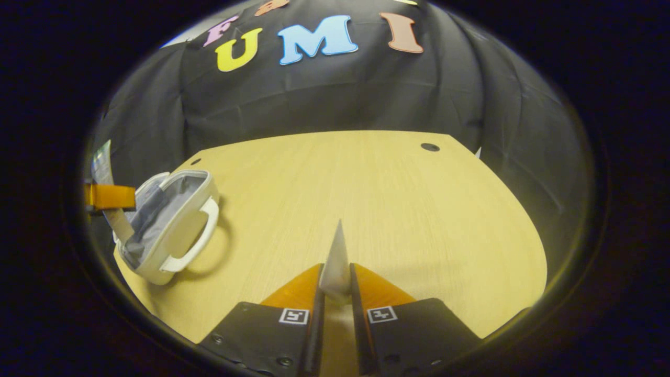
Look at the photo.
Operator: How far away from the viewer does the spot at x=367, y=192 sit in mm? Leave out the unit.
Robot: 285
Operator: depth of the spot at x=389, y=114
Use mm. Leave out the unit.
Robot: 578
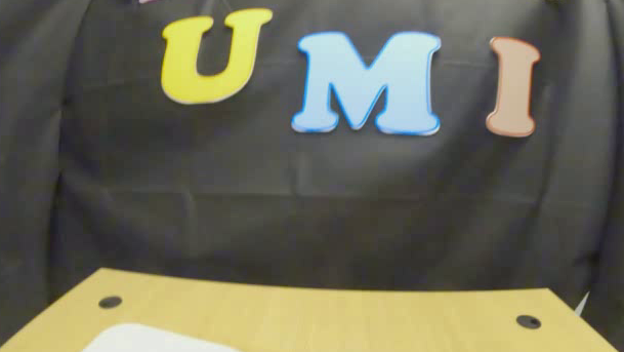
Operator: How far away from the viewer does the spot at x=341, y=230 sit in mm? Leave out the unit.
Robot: 1010
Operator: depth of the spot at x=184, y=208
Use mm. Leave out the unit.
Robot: 1046
